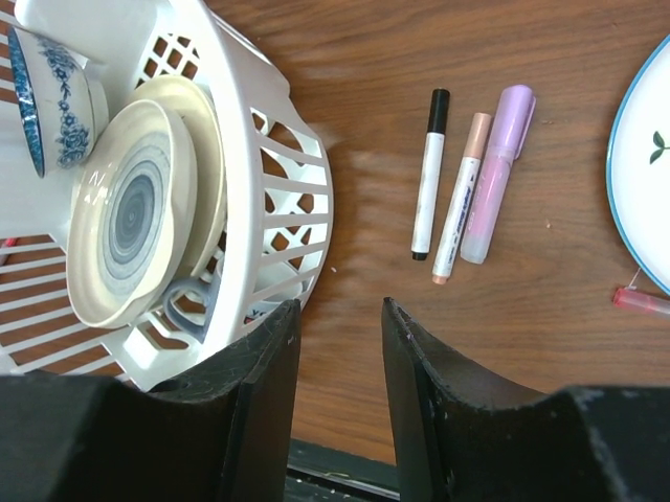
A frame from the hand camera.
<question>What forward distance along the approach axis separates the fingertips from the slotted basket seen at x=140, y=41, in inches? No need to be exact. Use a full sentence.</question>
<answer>The slotted basket seen at x=140, y=41 lies ahead of the gripper tips, along the gripper axis, by 12 in.</answer>
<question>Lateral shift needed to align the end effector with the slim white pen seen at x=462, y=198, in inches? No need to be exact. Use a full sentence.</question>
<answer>The left-right offset of the slim white pen seen at x=462, y=198 with respect to the end effector is 3 in right.</answer>
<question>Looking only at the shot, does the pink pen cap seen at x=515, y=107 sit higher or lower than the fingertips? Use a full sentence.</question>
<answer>The pink pen cap seen at x=515, y=107 is higher in the shot.</answer>
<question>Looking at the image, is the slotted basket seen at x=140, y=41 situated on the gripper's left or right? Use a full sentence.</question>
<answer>In this image, the slotted basket seen at x=140, y=41 sits on the gripper's left.</answer>
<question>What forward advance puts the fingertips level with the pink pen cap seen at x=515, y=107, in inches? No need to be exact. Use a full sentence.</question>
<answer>The axial distance from the jaws to the pink pen cap seen at x=515, y=107 is 6 in.</answer>
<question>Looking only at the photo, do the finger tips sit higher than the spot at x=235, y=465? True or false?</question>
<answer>True.</answer>
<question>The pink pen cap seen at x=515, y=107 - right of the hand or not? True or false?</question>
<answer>True</answer>
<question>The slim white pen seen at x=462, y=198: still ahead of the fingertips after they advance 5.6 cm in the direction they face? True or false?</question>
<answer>True</answer>
